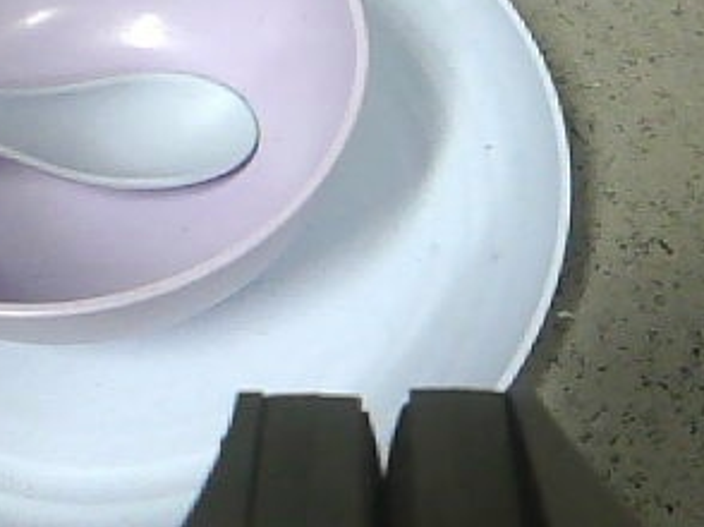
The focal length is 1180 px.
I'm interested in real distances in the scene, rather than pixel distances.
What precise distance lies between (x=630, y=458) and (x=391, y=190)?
0.292 ft

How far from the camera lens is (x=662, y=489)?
0.282m

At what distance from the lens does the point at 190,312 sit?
9.86 inches

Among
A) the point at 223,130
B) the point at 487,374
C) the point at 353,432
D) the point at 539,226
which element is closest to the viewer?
the point at 353,432

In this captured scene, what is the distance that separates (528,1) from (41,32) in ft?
0.469

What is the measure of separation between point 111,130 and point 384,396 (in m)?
0.098

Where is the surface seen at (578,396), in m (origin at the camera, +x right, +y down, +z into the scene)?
(0.055, 0.032, 0.292)

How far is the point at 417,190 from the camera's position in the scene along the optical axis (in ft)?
1.014

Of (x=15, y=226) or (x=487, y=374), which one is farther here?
(x=15, y=226)

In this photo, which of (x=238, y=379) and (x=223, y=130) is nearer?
(x=238, y=379)

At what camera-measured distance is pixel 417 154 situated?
1.029 feet

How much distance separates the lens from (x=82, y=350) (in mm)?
287

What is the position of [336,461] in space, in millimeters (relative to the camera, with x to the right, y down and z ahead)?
(-1, 16, 101)

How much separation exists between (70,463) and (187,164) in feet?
0.263

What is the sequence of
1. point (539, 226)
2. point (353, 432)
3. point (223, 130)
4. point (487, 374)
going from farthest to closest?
point (223, 130), point (539, 226), point (487, 374), point (353, 432)

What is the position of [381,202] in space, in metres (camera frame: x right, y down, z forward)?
(0.008, -0.016, 0.308)

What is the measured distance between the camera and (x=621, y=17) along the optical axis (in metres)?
0.354

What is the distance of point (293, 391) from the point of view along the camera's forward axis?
283 mm

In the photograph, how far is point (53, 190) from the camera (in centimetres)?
30.5

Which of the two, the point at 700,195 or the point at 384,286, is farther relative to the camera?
the point at 700,195

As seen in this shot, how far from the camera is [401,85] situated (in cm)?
32.3
